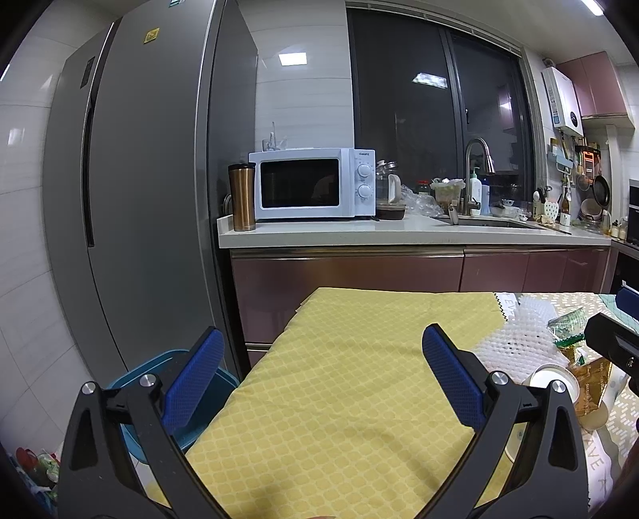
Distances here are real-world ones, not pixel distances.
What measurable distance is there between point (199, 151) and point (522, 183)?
2.014 meters

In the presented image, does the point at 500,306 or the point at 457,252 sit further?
the point at 457,252

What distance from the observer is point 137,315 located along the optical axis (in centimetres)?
61.3

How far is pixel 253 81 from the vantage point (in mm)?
928

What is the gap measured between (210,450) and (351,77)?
1.433m

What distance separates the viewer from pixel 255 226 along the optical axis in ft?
2.601

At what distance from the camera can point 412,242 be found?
2.218ft

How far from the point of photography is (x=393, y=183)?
103.0 centimetres

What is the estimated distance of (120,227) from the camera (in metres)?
0.541

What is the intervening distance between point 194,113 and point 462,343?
2.422ft

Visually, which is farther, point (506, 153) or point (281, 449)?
point (506, 153)

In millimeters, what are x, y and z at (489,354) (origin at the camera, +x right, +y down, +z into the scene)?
(177, 103, 204)

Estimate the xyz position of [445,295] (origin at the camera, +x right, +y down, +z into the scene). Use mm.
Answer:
(234, 72, 427)

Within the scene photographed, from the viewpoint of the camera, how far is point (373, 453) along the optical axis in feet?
0.497

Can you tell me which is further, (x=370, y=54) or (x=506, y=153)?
(x=506, y=153)

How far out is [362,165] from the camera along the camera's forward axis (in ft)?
2.667

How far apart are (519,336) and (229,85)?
995 mm

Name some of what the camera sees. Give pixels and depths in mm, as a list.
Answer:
- blue bin [210, 398]: 345 mm
- white microwave [312, 184]: 828 mm
- copper travel mug [242, 198]: 676 mm
- grey refrigerator [140, 180]: 514 mm
